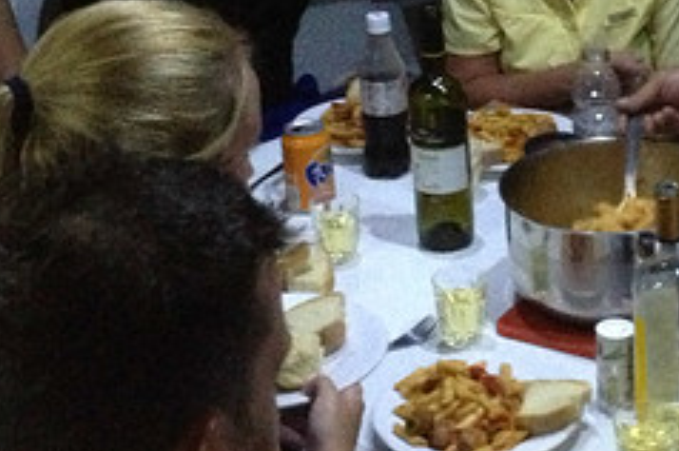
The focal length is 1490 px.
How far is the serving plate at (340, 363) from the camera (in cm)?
185.1
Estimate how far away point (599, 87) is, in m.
2.635
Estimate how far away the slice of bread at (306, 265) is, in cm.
201.6
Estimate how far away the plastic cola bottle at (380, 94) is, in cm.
243.6
